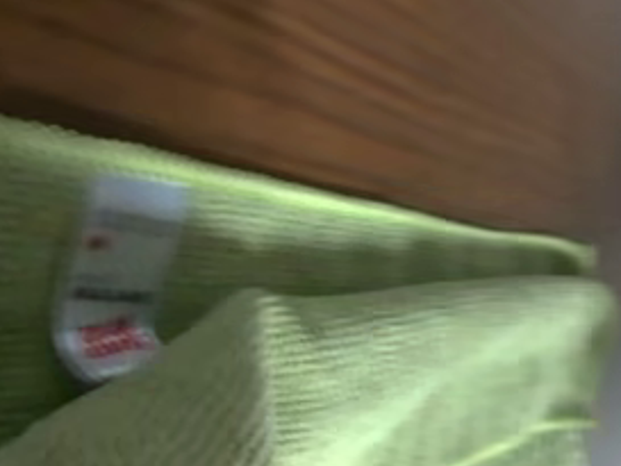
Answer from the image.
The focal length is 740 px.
how far away is the point at <508, 358> from the camera in this shot
Report lengths in millimeters. Digits only. -> 252
With the point at <180, 428> as zero, what's the depth of the point at <67, 326> (millimeters)? Digits only. -> 41
Depth to the point at <508, 112>, please. Report lengths in millimeters. Digits only. -> 274
What's the camera's distance to the point at <246, 264> (millimeters)? Digits only. -> 171
what's the real distance the point at <508, 358> to the point at <3, 46>
Report lengths in millimeters. Digits only. -> 186
I'm trying to figure out if the point at <3, 46> or the point at <503, 226> is closer to the camera. Which? -> point at <3, 46>
What is the distance between the point at <503, 226> and the point at <67, 326>, measured point to point (millimeters)? Digits only. -> 192
